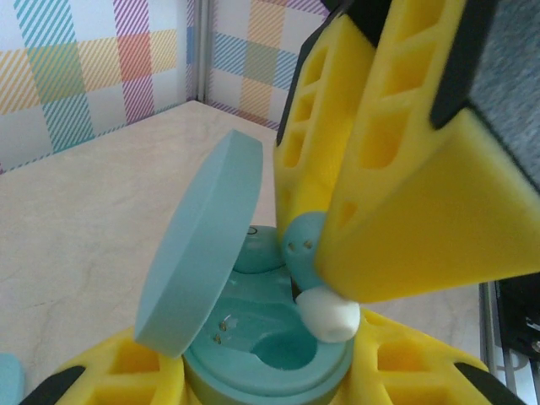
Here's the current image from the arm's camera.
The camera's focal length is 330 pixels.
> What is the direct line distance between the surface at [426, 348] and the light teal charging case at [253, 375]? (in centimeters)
3.5 cm
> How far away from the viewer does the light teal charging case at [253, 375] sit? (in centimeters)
5.9 cm
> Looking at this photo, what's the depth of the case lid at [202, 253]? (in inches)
1.9 in
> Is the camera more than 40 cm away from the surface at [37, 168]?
Yes
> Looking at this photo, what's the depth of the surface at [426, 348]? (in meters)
0.066 m
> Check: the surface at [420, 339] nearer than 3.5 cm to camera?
No
